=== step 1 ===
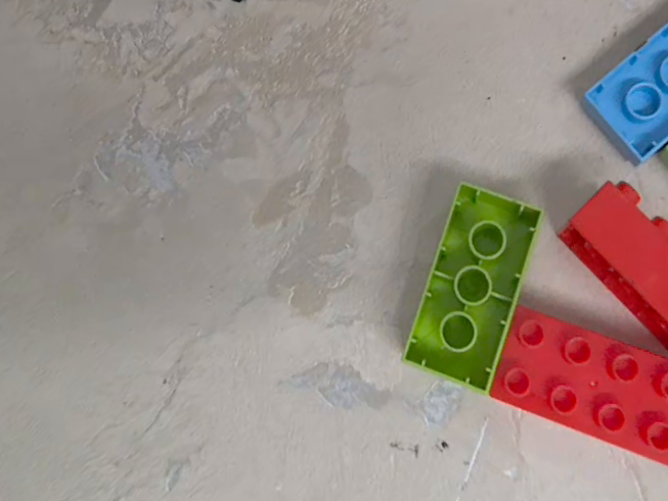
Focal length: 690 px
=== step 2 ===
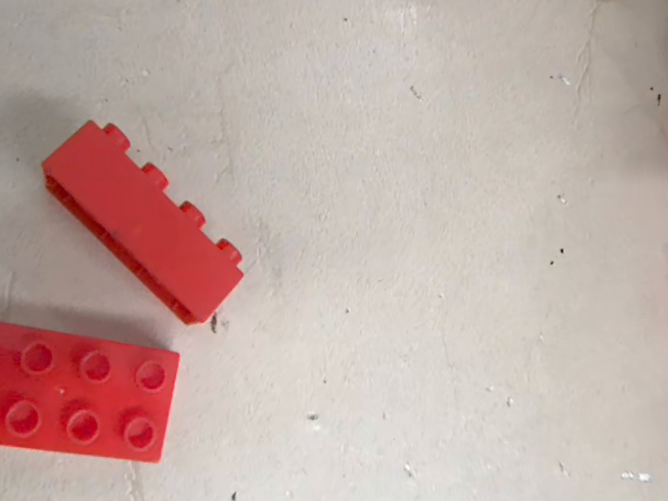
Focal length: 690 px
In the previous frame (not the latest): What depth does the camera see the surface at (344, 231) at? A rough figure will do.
approx. 272 millimeters

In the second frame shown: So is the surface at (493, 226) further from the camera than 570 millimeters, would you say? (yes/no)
no

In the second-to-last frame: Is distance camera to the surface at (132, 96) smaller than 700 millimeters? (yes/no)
yes

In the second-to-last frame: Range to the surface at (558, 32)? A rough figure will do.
approx. 265 millimeters

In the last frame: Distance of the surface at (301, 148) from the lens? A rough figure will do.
approx. 261 millimeters

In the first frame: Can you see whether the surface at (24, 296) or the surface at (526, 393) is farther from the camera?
the surface at (24, 296)

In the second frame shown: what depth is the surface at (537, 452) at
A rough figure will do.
approx. 281 millimeters

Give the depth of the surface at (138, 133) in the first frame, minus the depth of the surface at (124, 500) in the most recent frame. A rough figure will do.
66 millimeters

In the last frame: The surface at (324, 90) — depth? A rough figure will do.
approx. 267 millimeters

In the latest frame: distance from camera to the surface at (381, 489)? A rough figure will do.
approx. 257 millimeters

